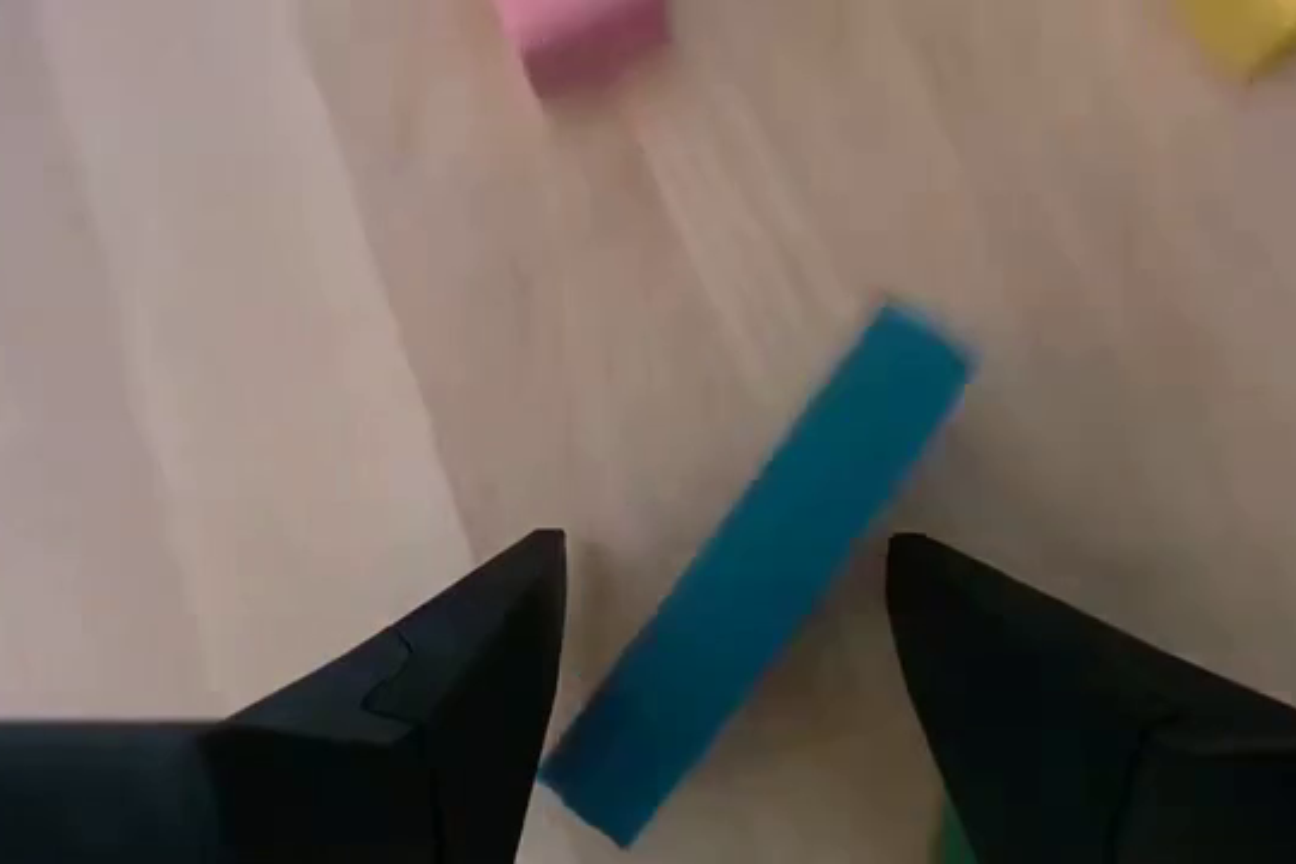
Q: Determine the length of the teal bar.
A: About 0.074 m.
Q: What does the teal bar measure across?
A: About 0.015 m.
Q: What's the camera depth reading for the teal bar?
A: About 0.094 m.
